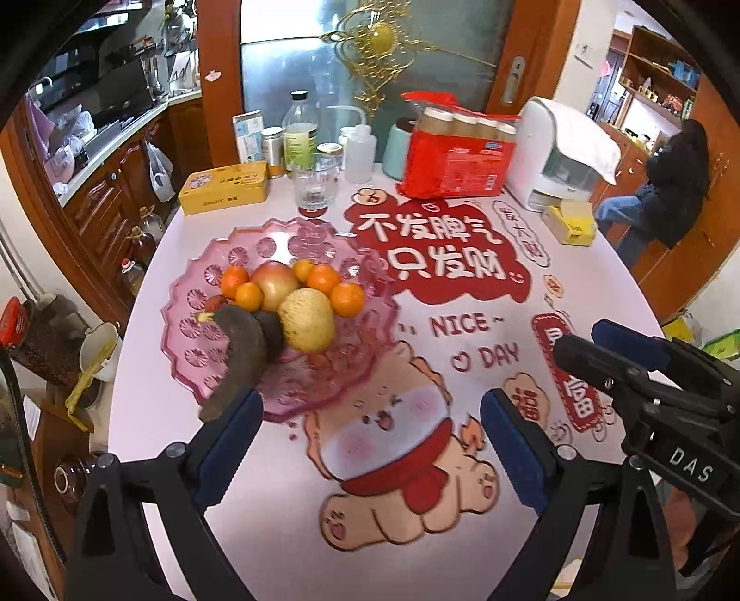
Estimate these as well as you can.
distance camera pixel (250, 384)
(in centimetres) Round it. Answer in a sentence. Pixel (250, 384) lies at roughly 22 cm from the camera.
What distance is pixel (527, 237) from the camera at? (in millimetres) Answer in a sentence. The range from the camera to pixel (527, 237) is 545 mm.
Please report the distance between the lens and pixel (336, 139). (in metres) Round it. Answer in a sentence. Looking through the camera, pixel (336, 139) is about 0.60 m away.
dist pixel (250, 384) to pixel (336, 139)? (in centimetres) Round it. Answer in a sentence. distance from pixel (250, 384) to pixel (336, 139) is roughly 61 cm
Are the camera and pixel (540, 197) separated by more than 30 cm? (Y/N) Y
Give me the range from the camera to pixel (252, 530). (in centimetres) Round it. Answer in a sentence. From the lens, pixel (252, 530) is about 22 cm away.
